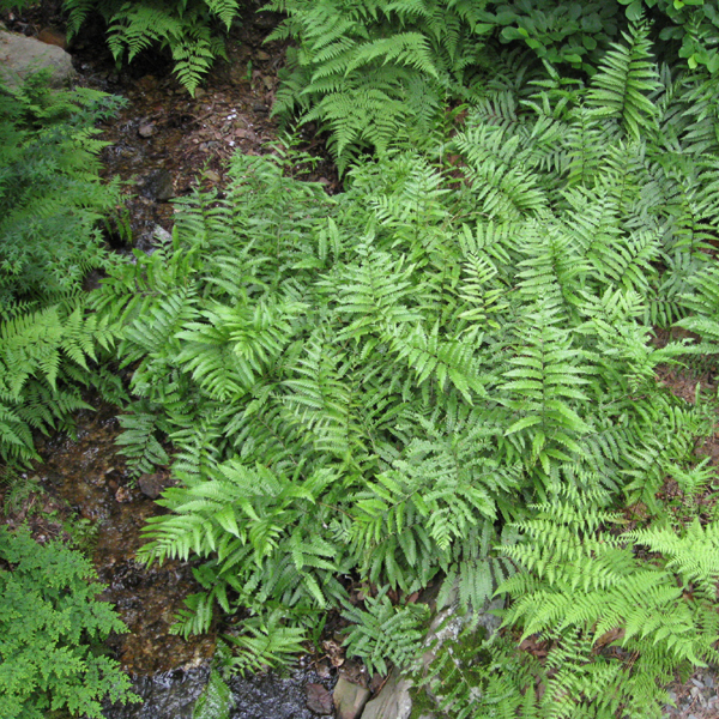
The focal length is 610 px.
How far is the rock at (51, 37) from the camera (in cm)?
615.8
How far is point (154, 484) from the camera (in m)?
4.543
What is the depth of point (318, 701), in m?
3.924
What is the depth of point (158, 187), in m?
5.625
